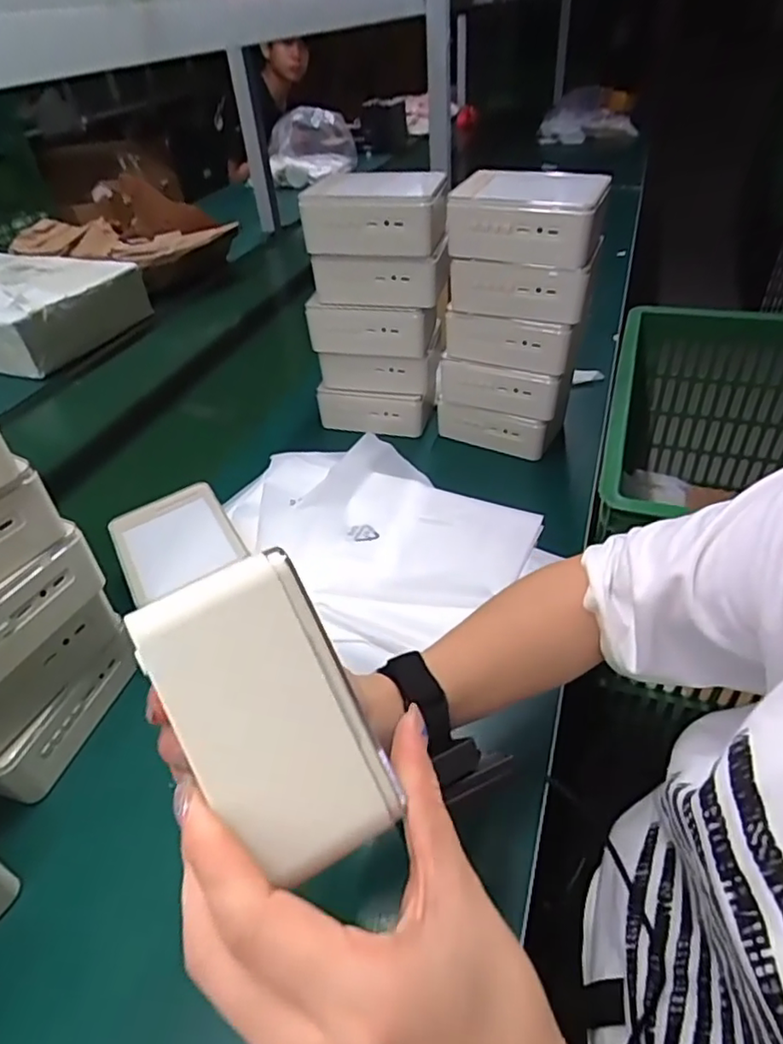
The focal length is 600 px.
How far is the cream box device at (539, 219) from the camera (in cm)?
60.7
